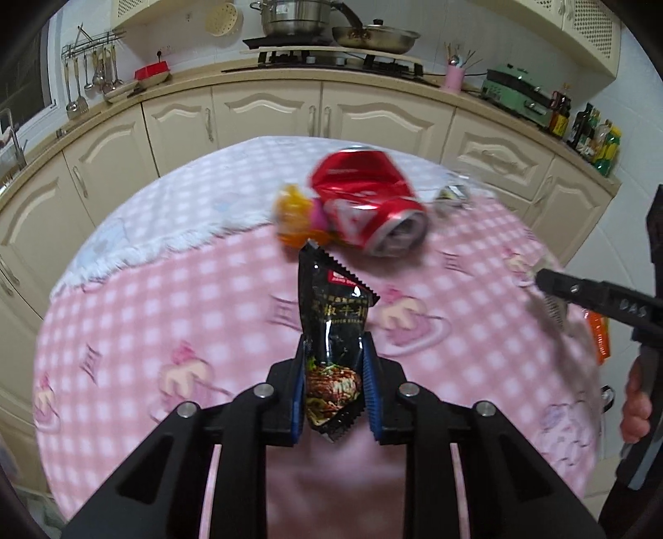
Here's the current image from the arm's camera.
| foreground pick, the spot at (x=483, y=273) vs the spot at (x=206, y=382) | the spot at (x=206, y=382) |
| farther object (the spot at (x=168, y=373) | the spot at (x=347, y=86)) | the spot at (x=347, y=86) |
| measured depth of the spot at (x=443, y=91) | 0.549 m |
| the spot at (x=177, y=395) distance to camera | 0.118 m |
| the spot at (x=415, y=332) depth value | 0.159 m |
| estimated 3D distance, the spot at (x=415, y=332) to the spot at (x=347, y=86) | 0.753 m |
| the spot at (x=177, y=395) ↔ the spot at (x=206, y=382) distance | 0.021 m |
